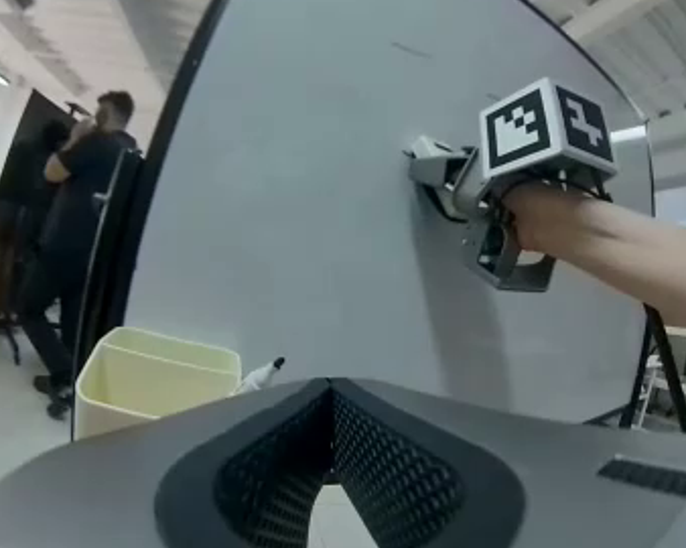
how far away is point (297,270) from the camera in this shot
325mm
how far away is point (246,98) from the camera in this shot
289mm
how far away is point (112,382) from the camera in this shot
227mm
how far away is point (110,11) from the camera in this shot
1892mm
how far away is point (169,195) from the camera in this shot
274mm
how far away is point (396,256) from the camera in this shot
366mm
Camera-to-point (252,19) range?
279mm
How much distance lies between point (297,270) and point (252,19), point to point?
306mm
